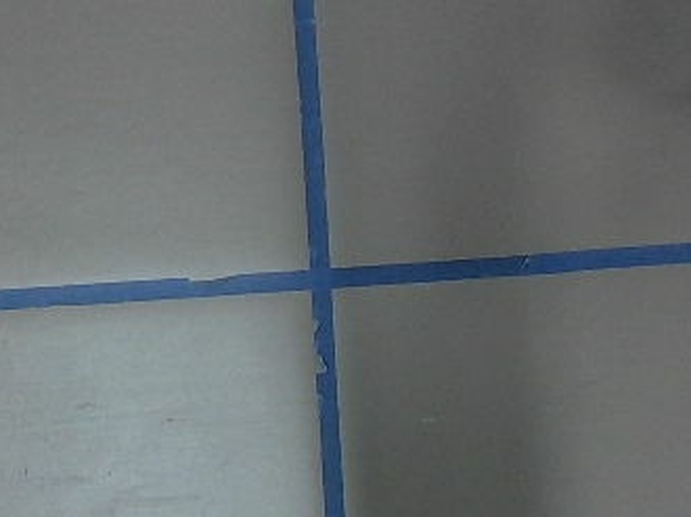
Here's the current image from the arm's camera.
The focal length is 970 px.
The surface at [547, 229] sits 0.472m from the camera.
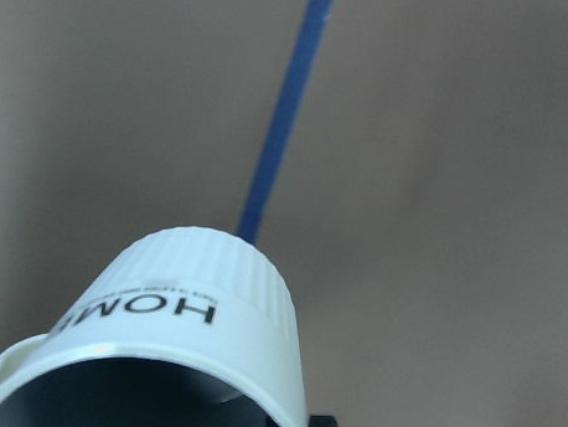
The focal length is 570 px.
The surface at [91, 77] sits 0.241m from the camera.
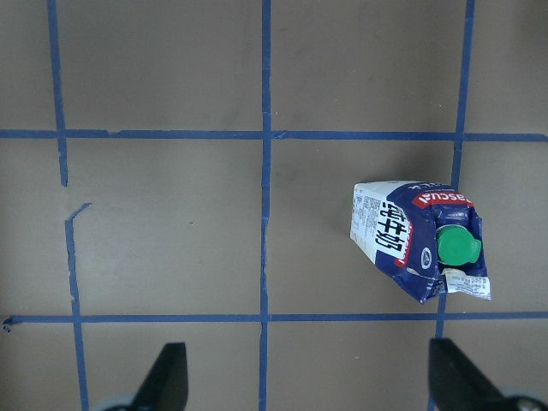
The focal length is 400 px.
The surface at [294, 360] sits 0.539m from the camera.
